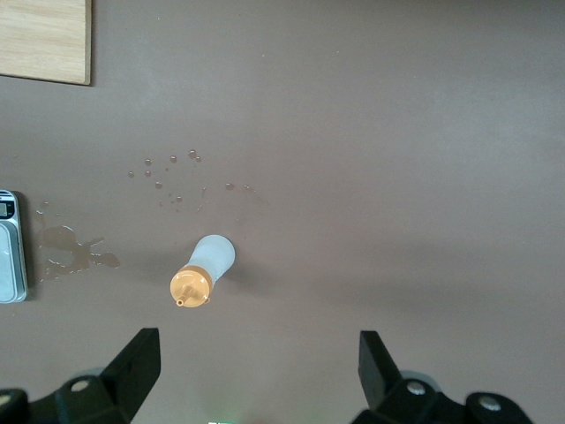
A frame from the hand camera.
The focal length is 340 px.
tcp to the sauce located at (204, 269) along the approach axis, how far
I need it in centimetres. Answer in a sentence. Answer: Ignoring sideways offset, the sauce located at (204, 269) is ahead of the fingertips along the gripper's axis by 29.8 cm.
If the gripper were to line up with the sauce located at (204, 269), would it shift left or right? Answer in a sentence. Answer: In this image, the sauce located at (204, 269) sits on the gripper's left.
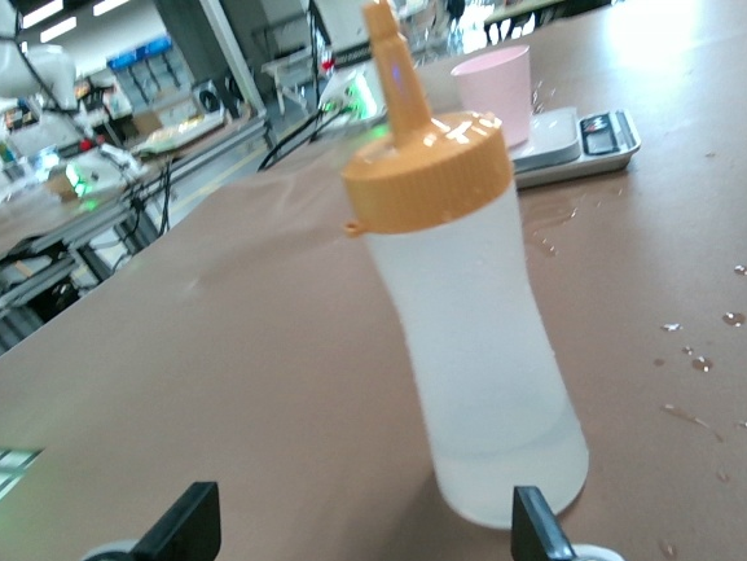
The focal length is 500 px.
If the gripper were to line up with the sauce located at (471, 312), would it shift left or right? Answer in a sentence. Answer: In this image, the sauce sits on the gripper's right.
